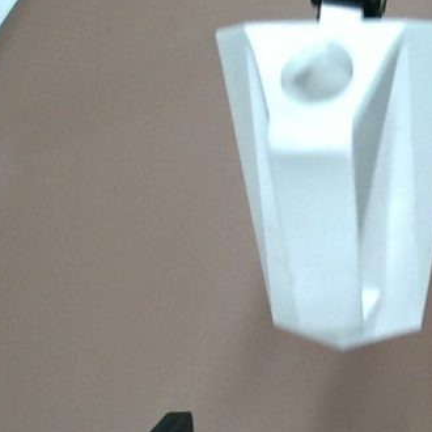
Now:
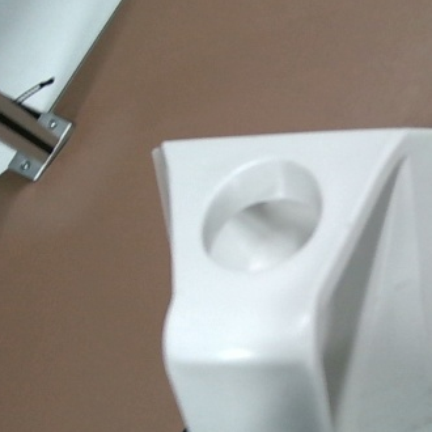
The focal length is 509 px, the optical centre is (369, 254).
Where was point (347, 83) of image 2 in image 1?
hidden
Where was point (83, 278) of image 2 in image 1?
out of view
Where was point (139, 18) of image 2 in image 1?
[25, 39]
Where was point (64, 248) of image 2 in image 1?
out of view
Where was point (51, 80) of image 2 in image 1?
out of view
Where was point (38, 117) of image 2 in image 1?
out of view
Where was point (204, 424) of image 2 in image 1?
on the gripper
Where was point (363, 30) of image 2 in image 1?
hidden
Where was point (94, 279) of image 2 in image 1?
out of view
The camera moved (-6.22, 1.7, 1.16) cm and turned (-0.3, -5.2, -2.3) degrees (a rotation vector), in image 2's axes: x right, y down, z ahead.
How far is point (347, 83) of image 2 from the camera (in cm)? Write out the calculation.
In image 1: hidden, so can't triangulate
Estimated depth ≈ 61.5 cm
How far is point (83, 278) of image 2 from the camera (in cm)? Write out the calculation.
In image 1: out of view, so can't triangulate
Estimated depth ≈ 57.0 cm
